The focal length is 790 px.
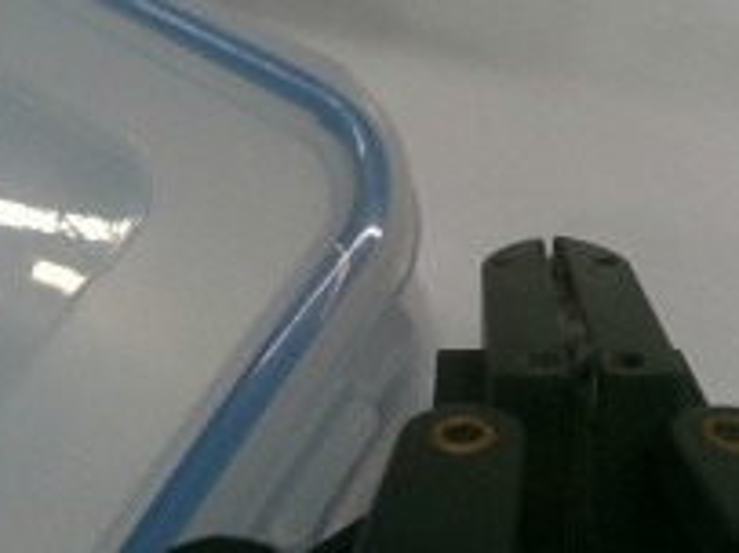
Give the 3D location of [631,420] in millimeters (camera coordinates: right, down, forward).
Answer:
(26, 14, 76)

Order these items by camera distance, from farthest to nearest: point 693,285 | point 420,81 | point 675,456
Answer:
point 420,81
point 693,285
point 675,456

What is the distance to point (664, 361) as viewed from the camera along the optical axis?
77 millimetres

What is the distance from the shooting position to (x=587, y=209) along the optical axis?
163 millimetres

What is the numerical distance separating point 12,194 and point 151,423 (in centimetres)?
6.4

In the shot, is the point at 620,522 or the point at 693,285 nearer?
the point at 620,522

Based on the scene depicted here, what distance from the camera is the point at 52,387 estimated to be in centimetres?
17.0

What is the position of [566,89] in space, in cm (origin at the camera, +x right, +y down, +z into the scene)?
(4.4, -4.2, 17.3)

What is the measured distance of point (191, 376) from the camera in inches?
6.46

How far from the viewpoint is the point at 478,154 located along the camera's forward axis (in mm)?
173

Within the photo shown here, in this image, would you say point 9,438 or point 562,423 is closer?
point 562,423

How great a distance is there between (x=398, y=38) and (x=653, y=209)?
0.07 metres

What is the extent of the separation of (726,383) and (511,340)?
3.23 inches

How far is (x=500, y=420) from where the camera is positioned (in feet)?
0.24

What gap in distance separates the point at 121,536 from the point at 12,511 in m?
0.03

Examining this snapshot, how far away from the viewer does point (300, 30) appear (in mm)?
193

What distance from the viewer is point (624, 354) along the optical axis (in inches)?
3.11

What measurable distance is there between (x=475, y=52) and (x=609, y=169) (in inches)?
1.68

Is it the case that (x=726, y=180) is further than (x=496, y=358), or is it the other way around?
(x=726, y=180)

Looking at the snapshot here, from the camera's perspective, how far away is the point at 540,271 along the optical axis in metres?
0.10

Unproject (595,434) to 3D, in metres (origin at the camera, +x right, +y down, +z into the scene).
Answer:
(0.022, 0.016, 0.076)

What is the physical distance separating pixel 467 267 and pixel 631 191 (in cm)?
3.9

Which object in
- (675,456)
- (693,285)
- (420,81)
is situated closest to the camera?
(675,456)
